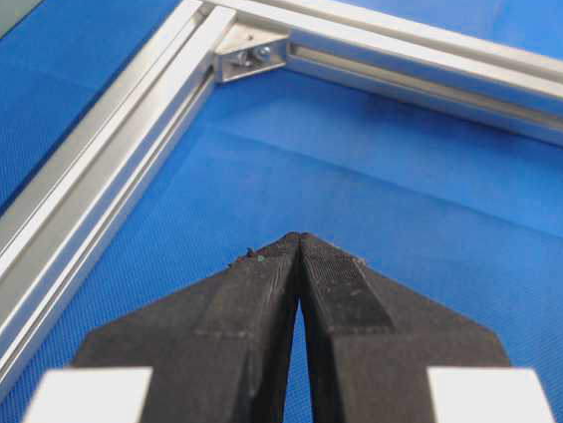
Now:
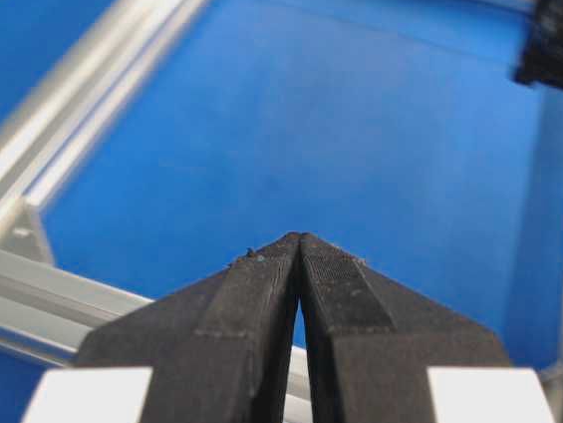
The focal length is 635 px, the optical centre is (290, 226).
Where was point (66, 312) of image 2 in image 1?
out of view
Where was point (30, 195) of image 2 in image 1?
out of view
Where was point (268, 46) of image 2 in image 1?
[263, 222]
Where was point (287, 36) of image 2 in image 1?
[290, 204]
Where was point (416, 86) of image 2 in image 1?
[473, 292]
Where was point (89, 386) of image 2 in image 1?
on the gripper
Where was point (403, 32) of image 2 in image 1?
[452, 195]
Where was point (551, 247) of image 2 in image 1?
out of view
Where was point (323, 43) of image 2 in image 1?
[340, 216]
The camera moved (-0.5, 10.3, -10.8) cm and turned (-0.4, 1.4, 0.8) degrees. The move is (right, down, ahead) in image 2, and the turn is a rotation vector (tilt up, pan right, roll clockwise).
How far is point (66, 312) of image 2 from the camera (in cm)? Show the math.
In image 1: out of view, so can't triangulate
Depth ≈ 25.2 cm
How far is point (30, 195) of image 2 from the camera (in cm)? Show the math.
In image 1: out of view, so can't triangulate
Depth ≈ 29.4 cm
